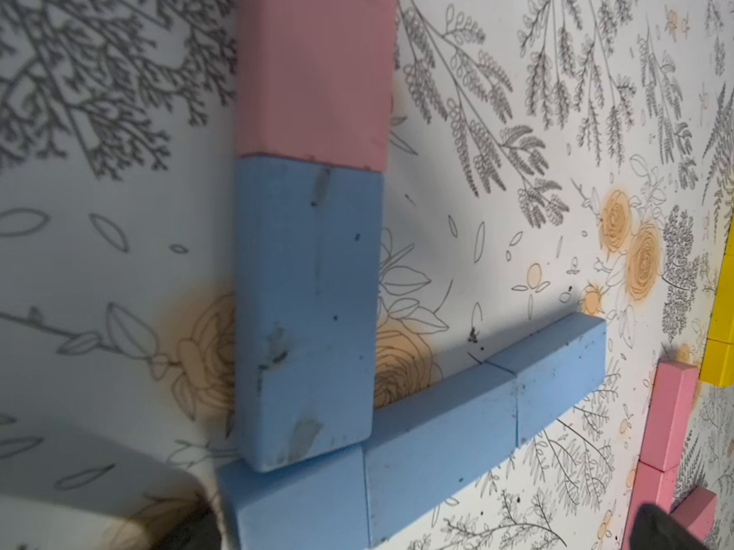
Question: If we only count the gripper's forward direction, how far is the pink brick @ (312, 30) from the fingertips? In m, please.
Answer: About 0.029m.

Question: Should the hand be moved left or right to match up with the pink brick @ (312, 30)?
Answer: Left.

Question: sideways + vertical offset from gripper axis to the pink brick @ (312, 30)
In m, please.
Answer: 0.020m to the left; 0.092m up.

